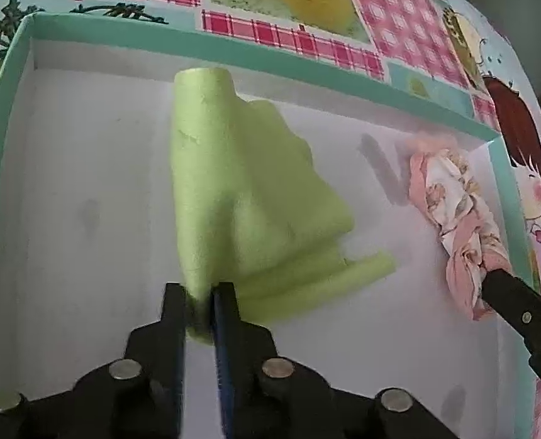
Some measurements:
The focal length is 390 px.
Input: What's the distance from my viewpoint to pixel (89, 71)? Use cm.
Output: About 13 centimetres.
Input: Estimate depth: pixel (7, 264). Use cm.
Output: Roughly 10 centimetres from the viewpoint.
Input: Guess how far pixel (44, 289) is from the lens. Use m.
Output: Its depth is about 0.11 metres.
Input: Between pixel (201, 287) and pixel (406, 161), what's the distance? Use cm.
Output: I get 15 centimetres.
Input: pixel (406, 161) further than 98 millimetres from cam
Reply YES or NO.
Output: YES.
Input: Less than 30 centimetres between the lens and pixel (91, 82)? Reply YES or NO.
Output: YES.
